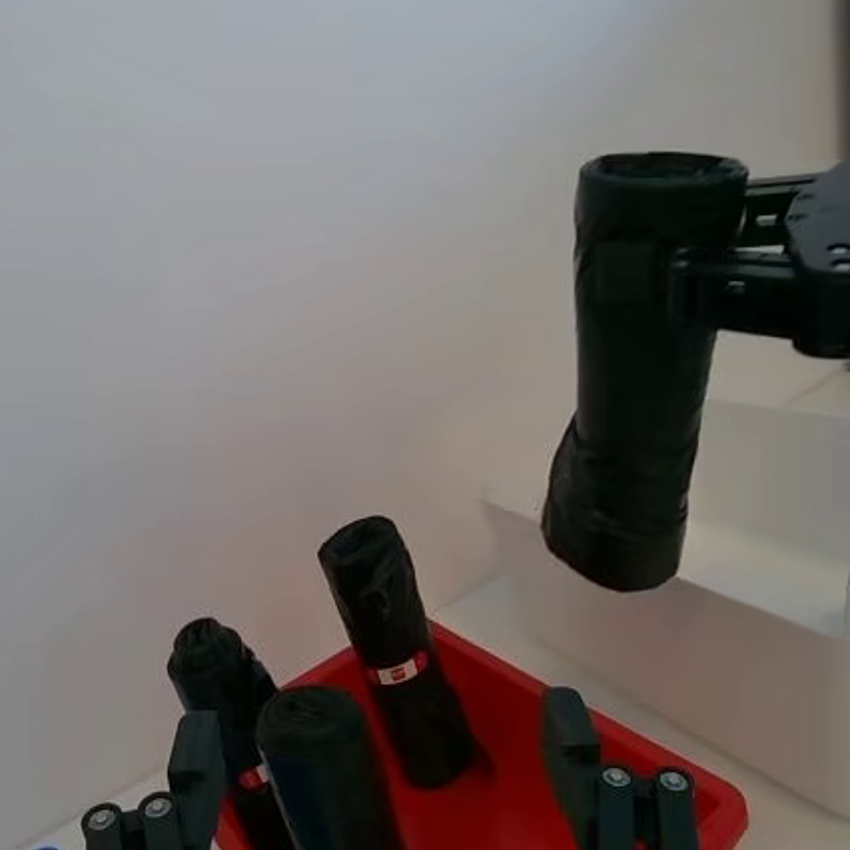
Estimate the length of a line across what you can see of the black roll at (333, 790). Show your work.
True size ≈ 3.8 cm
Edge pixels: (281, 806), (382, 776)
Apparent size = √((382 − 281)² + (806 − 776)²) = 105 px
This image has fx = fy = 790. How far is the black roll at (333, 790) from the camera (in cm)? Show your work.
Distance = focal length × true size ÷ apparent size = 790 × 3.8 ÷ 105 = 28.6 cm
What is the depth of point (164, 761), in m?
0.547
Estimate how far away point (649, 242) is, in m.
0.234
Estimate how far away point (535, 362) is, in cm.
64.0
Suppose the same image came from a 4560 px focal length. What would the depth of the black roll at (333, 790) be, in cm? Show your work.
Distance = focal length × true size ÷ apparent size = 4560 × 3.8 ÷ 105 = 165.0 cm
